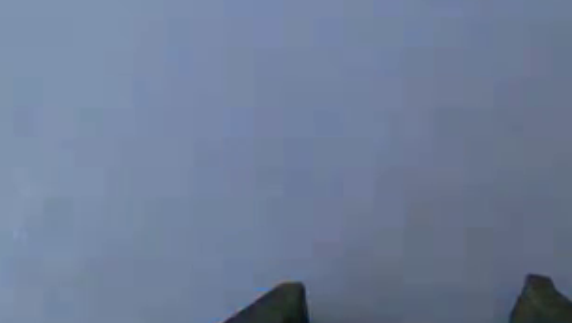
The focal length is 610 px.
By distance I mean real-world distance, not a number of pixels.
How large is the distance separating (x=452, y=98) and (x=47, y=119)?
83 mm

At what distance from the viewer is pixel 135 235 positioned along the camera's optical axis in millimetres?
119

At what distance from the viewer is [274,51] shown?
0.425 feet

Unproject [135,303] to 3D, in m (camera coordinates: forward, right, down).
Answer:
(0.115, -0.028, 0.027)

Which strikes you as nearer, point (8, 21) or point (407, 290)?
point (407, 290)

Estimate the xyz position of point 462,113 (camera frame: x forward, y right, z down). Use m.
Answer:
(0.119, 0.035, -0.009)

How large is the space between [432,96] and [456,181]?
1.8cm

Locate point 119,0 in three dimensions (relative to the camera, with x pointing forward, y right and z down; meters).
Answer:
(0.139, -0.036, -0.034)

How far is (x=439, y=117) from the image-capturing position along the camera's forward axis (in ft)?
0.39

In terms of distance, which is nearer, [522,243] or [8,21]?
[522,243]

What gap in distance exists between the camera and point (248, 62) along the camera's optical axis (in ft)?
0.42

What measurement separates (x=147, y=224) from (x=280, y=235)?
1.02 inches

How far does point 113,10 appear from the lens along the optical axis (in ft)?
0.45

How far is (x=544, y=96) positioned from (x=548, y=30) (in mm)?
15

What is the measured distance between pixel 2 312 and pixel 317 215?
6.3 centimetres

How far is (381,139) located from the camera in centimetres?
12.0

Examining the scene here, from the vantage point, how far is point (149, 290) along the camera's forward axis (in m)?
0.12

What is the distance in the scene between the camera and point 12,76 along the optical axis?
5.34 inches

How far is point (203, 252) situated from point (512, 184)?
60 millimetres

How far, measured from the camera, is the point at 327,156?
0.12m
